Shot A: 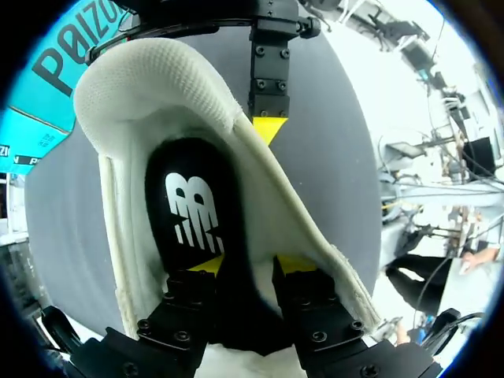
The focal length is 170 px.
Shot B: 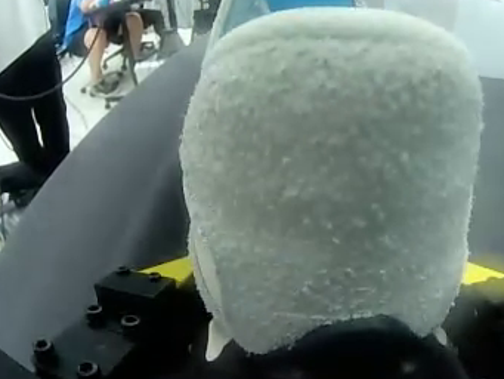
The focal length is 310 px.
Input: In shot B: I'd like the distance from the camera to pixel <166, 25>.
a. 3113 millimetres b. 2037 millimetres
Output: b. 2037 millimetres
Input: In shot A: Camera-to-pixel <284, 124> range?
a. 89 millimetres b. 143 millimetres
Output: b. 143 millimetres
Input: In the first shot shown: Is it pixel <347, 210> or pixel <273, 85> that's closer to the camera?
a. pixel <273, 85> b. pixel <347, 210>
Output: a. pixel <273, 85>
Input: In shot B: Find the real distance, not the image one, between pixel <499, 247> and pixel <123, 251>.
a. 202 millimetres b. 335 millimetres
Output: a. 202 millimetres
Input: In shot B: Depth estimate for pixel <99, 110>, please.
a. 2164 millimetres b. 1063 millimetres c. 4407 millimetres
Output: a. 2164 millimetres
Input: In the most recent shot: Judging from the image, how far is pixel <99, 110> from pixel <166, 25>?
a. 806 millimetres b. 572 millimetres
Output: a. 806 millimetres
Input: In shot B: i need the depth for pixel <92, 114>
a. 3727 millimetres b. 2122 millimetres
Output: b. 2122 millimetres
